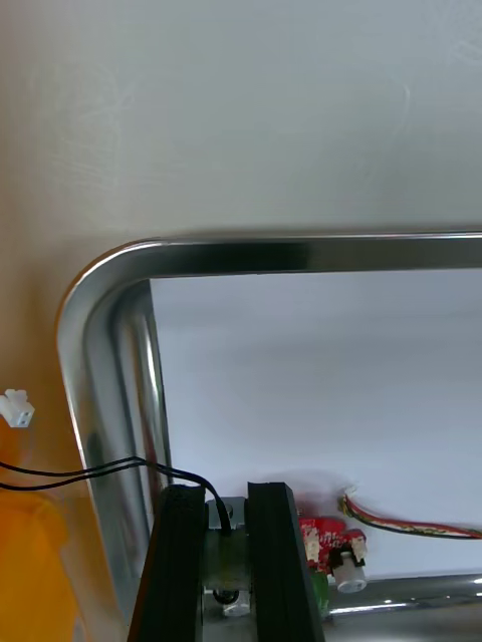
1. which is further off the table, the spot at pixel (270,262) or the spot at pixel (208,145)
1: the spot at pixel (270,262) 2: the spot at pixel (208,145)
1
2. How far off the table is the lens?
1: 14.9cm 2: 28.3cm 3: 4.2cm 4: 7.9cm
1
